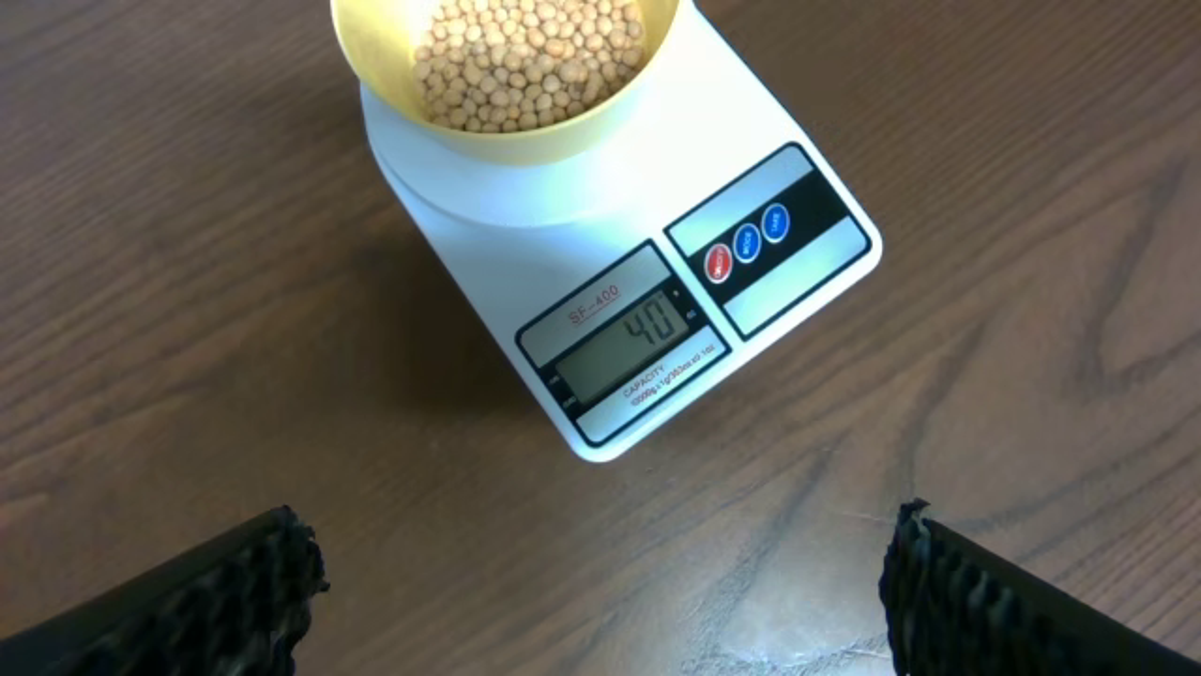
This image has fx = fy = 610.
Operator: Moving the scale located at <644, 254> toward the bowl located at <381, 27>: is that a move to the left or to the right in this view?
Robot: left
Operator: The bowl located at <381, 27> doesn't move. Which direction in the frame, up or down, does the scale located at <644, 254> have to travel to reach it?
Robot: up
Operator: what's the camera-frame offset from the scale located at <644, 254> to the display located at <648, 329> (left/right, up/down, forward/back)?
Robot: 0.1 cm right, 3.0 cm down and 0.3 cm back
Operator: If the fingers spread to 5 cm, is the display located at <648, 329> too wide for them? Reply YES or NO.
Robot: NO
